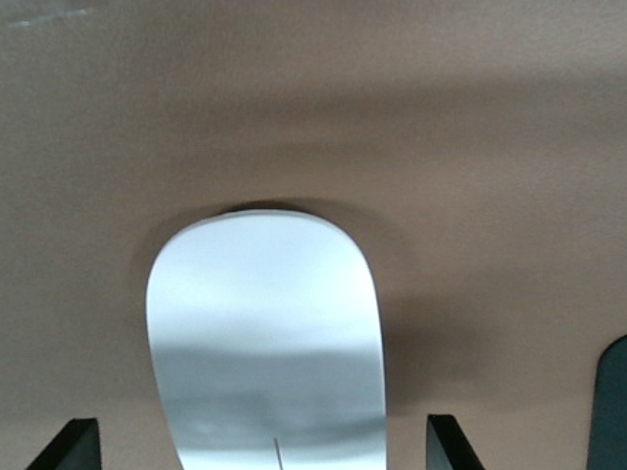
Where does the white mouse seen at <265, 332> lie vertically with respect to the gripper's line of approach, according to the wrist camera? Up by 35 millimeters
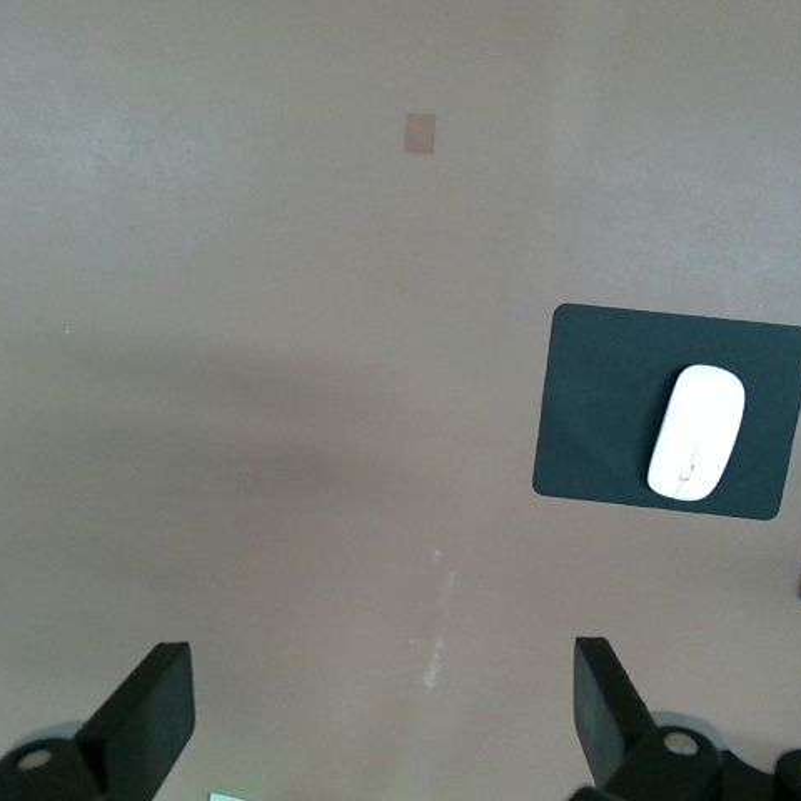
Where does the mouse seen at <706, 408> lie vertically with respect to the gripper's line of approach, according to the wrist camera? Up by 32 millimeters
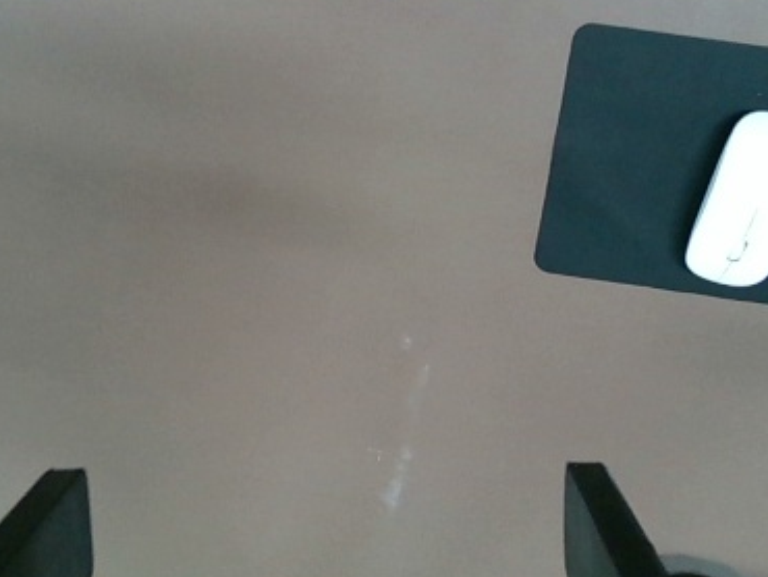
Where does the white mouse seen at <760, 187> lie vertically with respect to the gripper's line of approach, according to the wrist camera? Up by 28 millimeters
